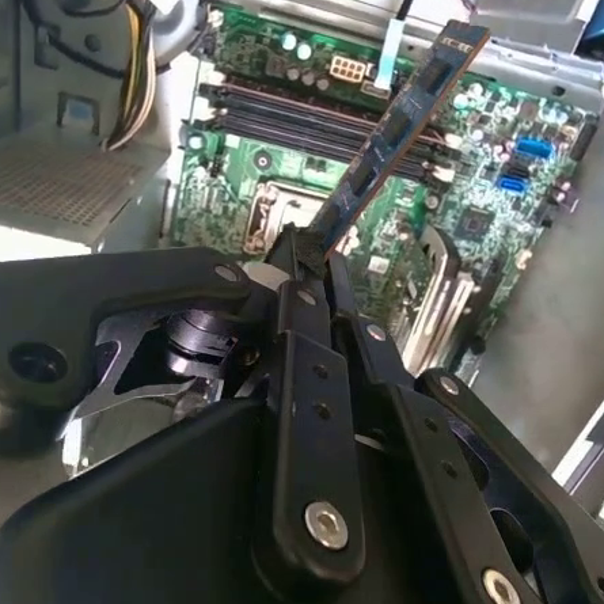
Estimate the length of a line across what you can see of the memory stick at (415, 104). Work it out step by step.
Real size: about 6.8 cm
Opposite edges: (321, 238), (471, 26)
Size in the image = sqrt((471 - 321)^2 + (238 - 26)^2) = 260 px
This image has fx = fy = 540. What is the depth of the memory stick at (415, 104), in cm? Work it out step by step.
Distance = focal length * real size / size in the image = 540 * 6.8 / 260 = 14.1 cm
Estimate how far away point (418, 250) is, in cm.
33.7
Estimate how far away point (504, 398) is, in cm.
37.4
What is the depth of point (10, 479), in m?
0.064
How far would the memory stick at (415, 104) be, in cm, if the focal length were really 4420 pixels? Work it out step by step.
Distance = focal length * real size / size in the image = 4420 * 6.8 / 260 = 115.6 cm
